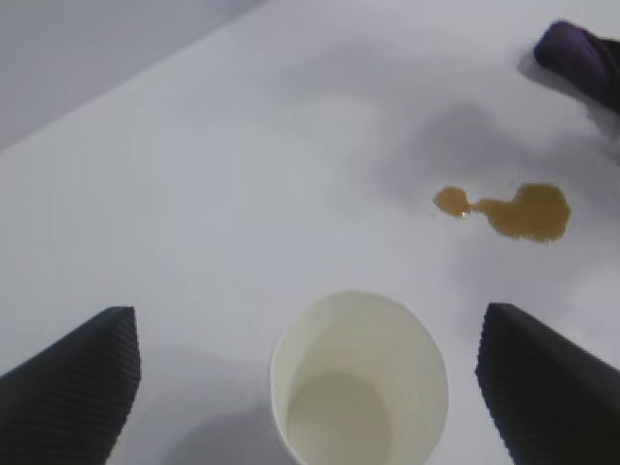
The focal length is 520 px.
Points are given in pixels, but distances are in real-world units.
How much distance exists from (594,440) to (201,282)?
0.958 feet

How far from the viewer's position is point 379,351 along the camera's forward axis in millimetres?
263

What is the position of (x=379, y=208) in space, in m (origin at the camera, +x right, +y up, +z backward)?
(0.052, 0.018, -0.382)

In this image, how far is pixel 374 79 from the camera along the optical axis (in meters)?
0.454

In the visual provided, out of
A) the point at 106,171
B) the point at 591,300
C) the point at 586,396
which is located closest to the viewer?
the point at 586,396

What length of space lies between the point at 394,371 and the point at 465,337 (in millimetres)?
93

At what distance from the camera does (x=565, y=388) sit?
8.8cm

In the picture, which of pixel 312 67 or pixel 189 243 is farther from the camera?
pixel 312 67

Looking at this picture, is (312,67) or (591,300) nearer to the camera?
(591,300)

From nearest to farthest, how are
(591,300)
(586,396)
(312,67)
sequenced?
(586,396) → (591,300) → (312,67)

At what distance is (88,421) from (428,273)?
0.946 feet

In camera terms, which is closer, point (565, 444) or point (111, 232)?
point (565, 444)

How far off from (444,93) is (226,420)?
31.7cm

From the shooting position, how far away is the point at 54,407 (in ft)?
0.285

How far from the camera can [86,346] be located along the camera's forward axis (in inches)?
3.88

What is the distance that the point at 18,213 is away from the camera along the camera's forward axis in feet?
1.243

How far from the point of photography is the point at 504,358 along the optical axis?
0.110 metres

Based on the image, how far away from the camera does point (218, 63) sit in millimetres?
458

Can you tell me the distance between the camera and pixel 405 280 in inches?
14.02

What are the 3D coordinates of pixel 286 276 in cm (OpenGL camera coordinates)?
(-1.6, -3.0, -34.8)

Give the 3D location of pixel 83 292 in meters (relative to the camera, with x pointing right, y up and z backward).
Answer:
(-0.150, -0.040, -0.345)

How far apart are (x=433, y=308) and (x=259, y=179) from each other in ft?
0.517

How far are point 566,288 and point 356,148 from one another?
0.181m
